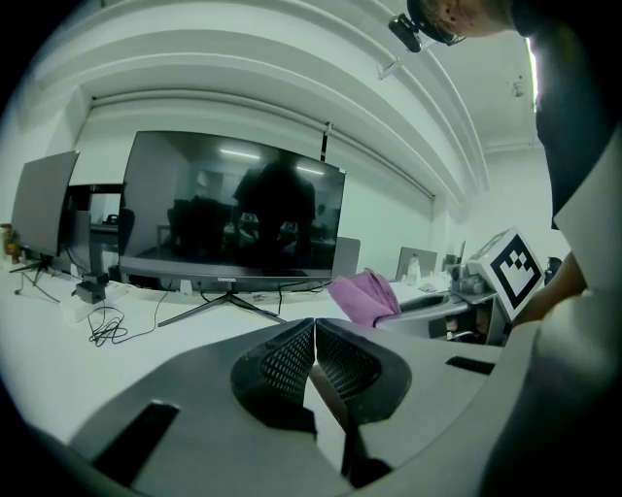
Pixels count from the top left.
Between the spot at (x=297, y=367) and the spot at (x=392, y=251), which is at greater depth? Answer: the spot at (x=392, y=251)
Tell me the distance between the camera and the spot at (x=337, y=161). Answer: roughly 922 mm
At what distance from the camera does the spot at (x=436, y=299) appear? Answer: roughly 148 mm
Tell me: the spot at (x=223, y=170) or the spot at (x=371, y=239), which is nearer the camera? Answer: the spot at (x=223, y=170)
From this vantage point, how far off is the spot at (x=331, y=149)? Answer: roughly 889 mm
